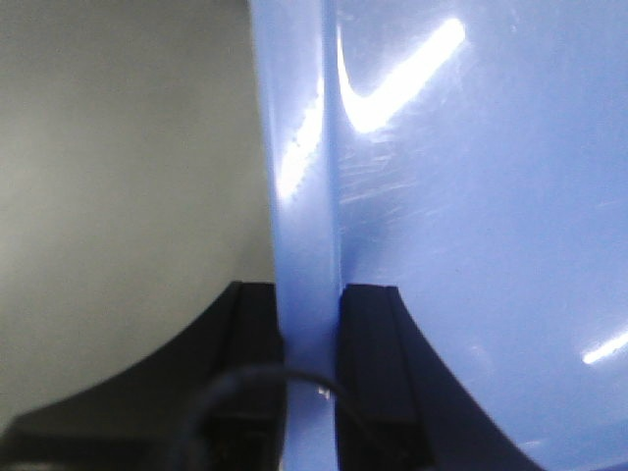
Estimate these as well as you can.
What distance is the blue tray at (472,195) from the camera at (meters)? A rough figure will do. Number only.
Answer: 0.15
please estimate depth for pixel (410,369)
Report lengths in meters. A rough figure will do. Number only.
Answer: 0.08
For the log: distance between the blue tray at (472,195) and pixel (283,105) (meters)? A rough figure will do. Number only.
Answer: 0.09
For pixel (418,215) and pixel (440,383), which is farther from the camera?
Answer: pixel (418,215)
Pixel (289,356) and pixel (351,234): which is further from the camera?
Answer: pixel (351,234)
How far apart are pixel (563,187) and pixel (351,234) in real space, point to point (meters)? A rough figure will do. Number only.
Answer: 0.07
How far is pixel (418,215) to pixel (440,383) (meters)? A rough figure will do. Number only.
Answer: 0.08
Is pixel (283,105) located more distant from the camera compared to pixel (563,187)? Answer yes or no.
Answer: no
